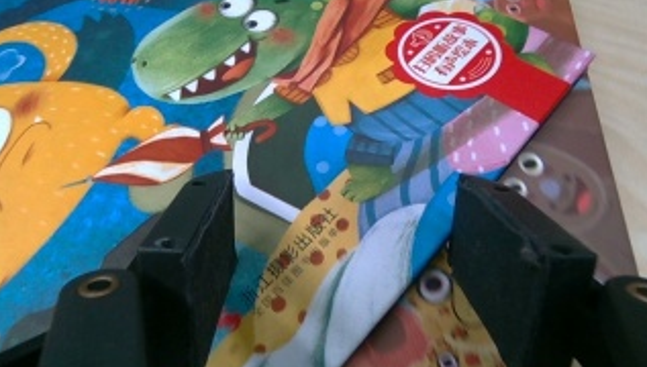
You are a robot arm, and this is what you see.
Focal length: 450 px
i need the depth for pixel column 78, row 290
60 millimetres
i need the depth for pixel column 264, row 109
121 millimetres
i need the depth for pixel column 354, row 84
125 millimetres
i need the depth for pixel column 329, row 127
114 millimetres
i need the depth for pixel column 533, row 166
124 millimetres
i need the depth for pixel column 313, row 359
101 millimetres
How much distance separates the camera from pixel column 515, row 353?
72 millimetres
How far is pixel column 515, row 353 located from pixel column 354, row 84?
79 millimetres
